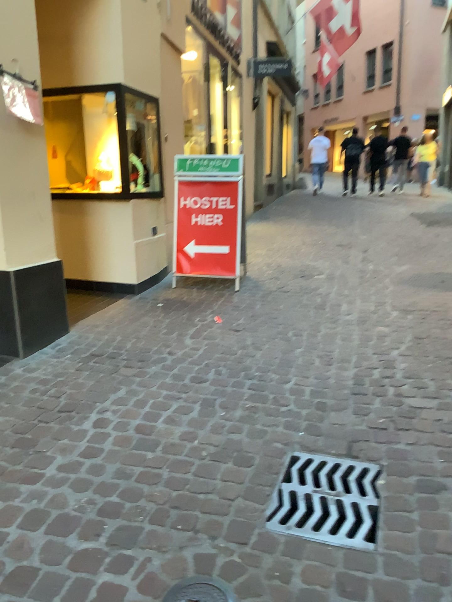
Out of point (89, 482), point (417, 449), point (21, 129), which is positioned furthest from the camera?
point (21, 129)

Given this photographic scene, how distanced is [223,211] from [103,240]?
109 centimetres

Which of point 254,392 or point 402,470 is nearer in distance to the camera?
point 402,470

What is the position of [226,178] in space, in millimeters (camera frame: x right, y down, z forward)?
(9, -1031, 4453)

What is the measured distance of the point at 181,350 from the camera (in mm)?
3072

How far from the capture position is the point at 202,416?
233 centimetres

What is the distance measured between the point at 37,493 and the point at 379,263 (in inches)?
157

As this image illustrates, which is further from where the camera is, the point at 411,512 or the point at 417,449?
the point at 417,449

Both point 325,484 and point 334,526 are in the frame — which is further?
point 325,484

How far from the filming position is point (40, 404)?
2.43 metres

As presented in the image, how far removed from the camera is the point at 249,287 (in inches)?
173

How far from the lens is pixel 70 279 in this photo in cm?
444

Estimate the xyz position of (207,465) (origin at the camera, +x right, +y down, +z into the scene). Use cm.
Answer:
(-7, 67, 196)

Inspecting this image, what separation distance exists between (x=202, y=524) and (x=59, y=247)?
3282 millimetres

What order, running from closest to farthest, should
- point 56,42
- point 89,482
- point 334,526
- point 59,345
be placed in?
point 334,526
point 89,482
point 59,345
point 56,42

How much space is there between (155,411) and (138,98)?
278 centimetres

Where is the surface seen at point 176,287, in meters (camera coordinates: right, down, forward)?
(-0.43, -0.07, 4.44)

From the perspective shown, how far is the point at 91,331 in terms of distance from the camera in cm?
338

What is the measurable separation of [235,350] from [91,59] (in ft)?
8.90

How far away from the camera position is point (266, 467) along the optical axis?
6.43ft

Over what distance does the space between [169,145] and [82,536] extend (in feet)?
12.3

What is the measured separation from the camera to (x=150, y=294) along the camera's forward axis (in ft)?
14.0

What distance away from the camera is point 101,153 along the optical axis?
4340 mm
